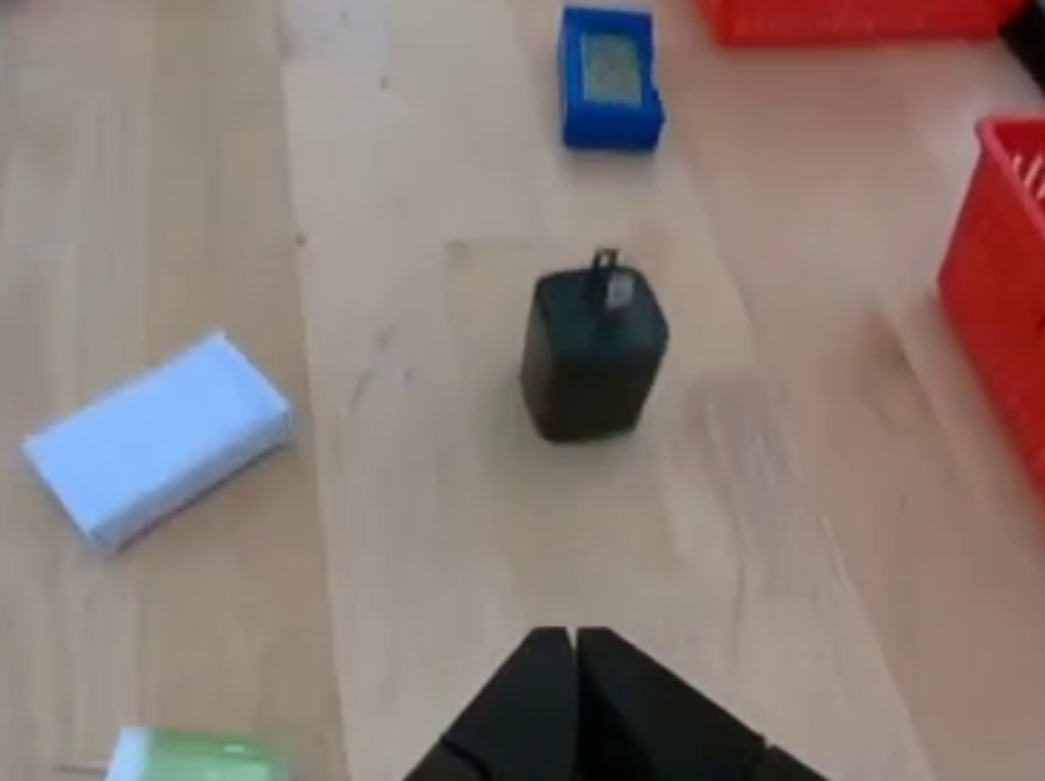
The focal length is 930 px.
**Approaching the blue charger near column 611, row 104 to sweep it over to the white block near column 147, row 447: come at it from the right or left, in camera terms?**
right

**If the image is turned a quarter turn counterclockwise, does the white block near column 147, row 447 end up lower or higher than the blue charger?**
lower

